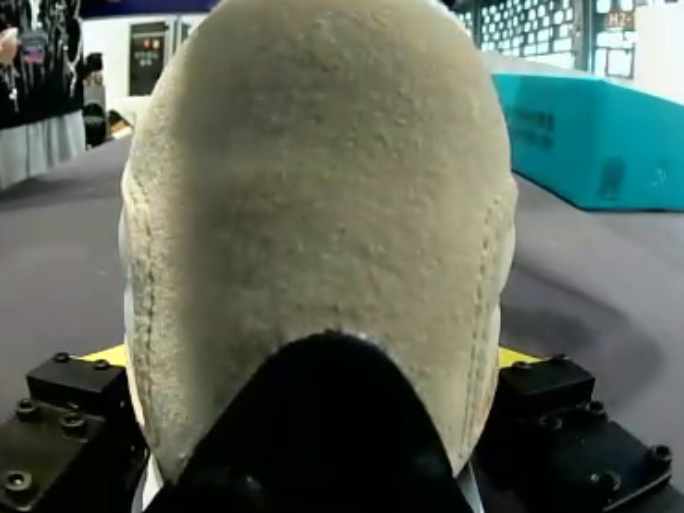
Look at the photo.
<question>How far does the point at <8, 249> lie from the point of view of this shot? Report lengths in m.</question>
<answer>Maybe 0.200 m.</answer>
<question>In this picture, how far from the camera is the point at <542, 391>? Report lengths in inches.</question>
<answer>2.8 in or so.</answer>
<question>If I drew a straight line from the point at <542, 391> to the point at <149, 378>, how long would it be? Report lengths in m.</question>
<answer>Looks like 0.076 m.</answer>
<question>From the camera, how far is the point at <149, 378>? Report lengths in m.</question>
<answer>Looks like 0.062 m.</answer>
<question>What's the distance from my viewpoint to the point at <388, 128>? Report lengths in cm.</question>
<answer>About 5.5 cm.</answer>
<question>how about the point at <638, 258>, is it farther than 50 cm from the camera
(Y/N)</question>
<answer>N</answer>
